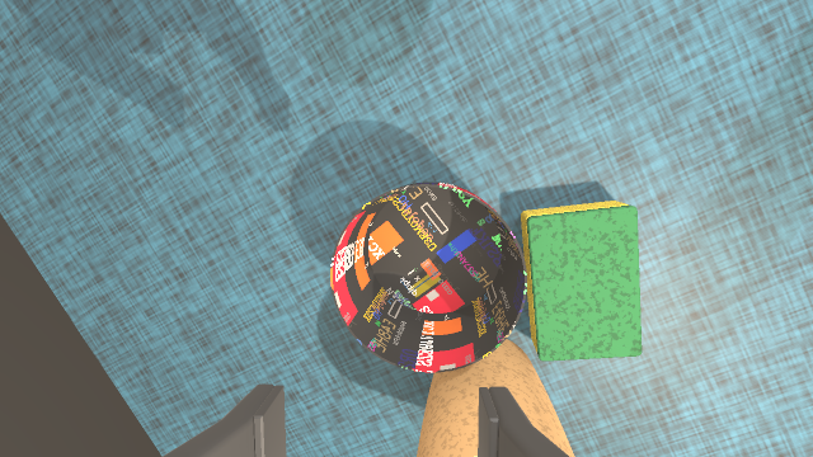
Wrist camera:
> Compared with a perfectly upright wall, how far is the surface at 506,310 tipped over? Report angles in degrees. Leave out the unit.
3
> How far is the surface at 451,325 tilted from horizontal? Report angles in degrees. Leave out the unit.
85
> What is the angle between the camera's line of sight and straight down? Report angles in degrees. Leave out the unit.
13
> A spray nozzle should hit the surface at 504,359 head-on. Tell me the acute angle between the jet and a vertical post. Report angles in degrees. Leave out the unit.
86
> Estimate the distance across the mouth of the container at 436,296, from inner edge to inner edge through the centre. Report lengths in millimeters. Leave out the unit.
116
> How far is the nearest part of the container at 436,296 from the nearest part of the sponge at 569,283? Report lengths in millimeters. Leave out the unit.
14
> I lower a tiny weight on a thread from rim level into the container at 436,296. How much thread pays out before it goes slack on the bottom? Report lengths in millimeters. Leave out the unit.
78
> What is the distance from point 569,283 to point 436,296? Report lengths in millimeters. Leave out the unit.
102
